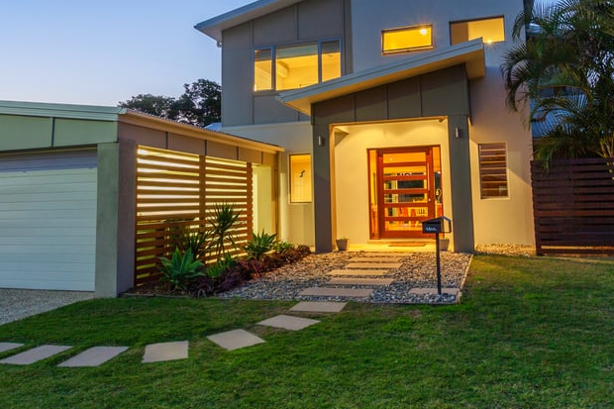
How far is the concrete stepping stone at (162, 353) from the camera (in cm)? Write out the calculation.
Opposite edges: (143, 353), (188, 349)
Physical span ≈ 37.9 cm
Apparent span = √((188 − 143)² + (353 − 349)²) = 45 px
Focal length ≈ 530 px
Depth = focal length × physical span ÷ apparent span = 530 × 37.9 ÷ 45 = 446.4 cm
